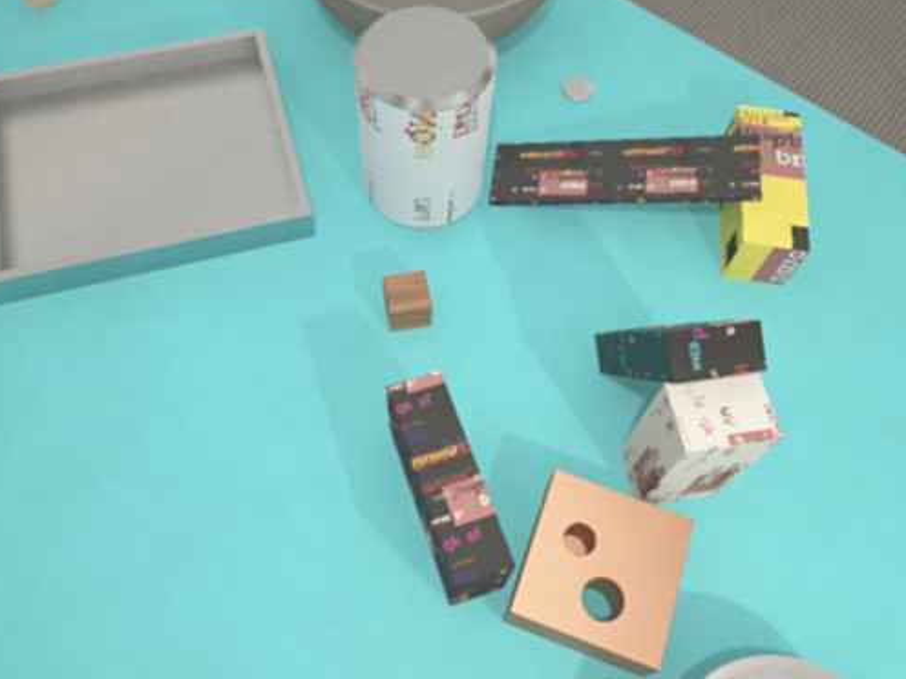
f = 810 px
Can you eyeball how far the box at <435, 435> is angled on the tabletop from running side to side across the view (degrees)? Around 70 deg.
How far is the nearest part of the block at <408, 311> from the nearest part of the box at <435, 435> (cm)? Around 5.2 cm.
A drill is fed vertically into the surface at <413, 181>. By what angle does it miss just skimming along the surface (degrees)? Around 0 deg.
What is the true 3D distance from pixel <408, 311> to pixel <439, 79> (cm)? Around 12.3 cm.
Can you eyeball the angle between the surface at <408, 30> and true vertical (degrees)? Around 90 deg.
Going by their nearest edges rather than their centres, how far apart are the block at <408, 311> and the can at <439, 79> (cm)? Around 4.2 cm.
